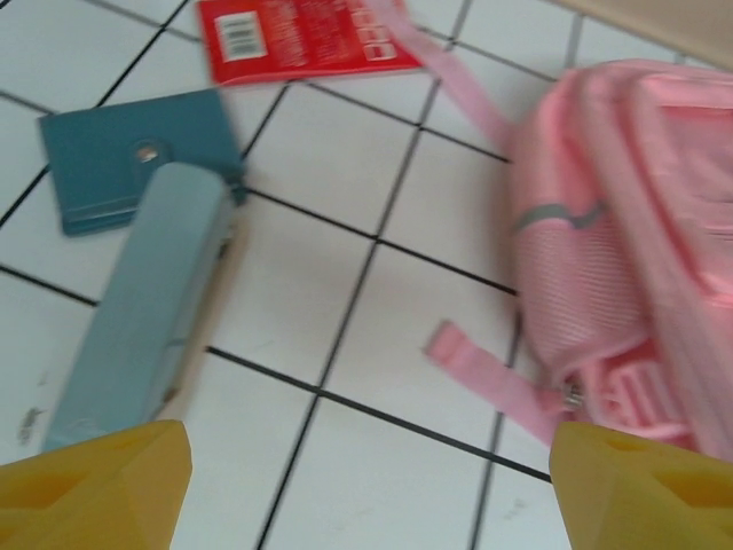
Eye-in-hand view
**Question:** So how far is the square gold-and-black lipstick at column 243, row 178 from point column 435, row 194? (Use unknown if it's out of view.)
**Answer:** unknown

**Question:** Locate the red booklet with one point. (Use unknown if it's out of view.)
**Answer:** column 304, row 33

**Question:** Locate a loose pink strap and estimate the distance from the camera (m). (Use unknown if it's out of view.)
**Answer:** column 487, row 372, 0.260 m

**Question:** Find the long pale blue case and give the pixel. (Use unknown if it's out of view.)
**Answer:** column 143, row 308

